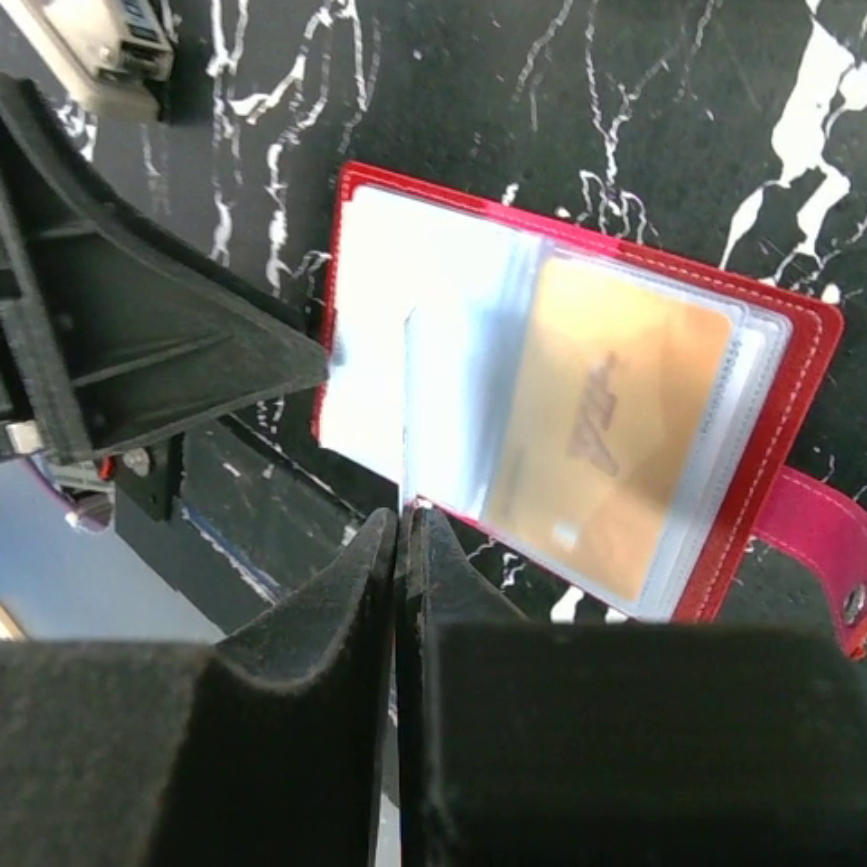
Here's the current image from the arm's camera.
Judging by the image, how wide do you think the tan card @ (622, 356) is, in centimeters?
I'd put it at 5.3 cm.
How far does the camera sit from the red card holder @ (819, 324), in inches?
Close to 6.4 in.
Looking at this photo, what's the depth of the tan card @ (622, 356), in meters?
I'd say 0.187 m.
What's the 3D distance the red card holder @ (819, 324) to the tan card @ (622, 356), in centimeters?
The distance is about 4.7 cm.
